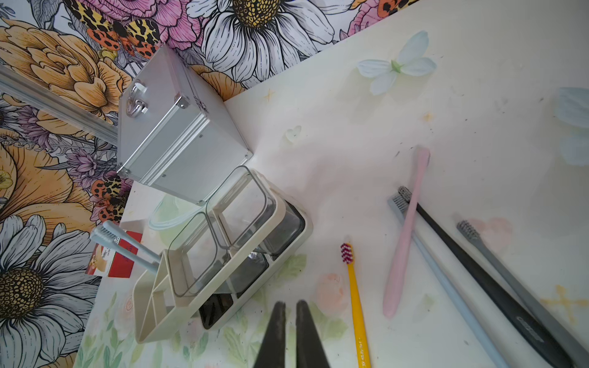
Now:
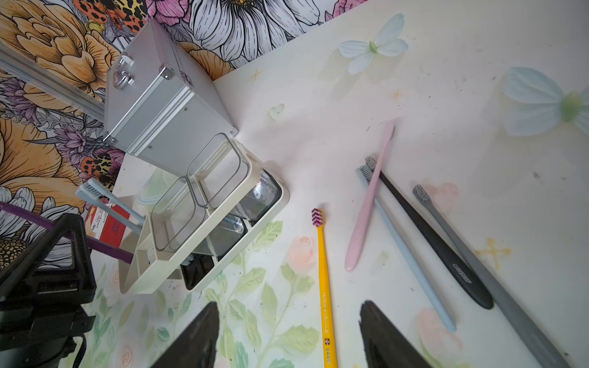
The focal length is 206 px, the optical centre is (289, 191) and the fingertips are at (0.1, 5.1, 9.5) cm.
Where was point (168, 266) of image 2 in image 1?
[187, 312]
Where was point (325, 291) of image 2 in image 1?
[361, 340]
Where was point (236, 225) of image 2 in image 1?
[256, 260]
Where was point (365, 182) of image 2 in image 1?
[399, 214]
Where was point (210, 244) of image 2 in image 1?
[229, 282]
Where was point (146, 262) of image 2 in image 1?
[163, 306]
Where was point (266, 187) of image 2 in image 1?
[289, 219]
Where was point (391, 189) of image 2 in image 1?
[432, 224]
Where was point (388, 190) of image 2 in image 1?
[428, 225]
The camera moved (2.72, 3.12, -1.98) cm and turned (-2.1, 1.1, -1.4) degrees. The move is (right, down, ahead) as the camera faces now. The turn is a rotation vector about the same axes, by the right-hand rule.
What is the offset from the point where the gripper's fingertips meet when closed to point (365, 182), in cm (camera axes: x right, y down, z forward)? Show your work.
Same point in image 1: (399, 214)
Lens distortion: small
With the camera's turn undone = (399, 214) rotated by (2.1, -1.1, 1.4) degrees = (393, 209)
Disparity in x = 393 − 365 = 28 px
Pixels from centre = 393 − 289 = 104 px
Depth = (focal length × move right − pixels from centre × move ahead) / disparity = (206 × 2.72 − 104 × (-1.98)) / 28 = (560.32 − (-205.92)) / 28 = 766.24 / 28 = 27.4 cm
Right of the camera = (x − centre x) × depth / focal length = (365 − 289) × 27.4 / 206 = 10.1 cm
Down from the camera = (y − centre y) × depth / focal length = (182 − 191) × 27.4 / 206 = -1.2 cm
Offset = (right, down, depth) − fingertips = (10.1, -1.2, 27.4) − (0.1, 5.1, 9.5) = (10.0, -6.3, 17.9) cm
Between the fingers? no
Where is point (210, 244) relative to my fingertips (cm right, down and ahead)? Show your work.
Same point in image 1: (229, 282)
Lens distortion: small, but non-square pixels can throw off triangulation
Depth by eye ≈ 30.3 cm
Right of the camera ≈ -11.6 cm
Down from the camera ≈ 7.2 cm
Offset = (right, down, depth) − fingertips = (-11.6, 7.2, 30.3) − (0.1, 5.1, 9.5) = (-11.7, 2.1, 20.8) cm
Between the fingers? no
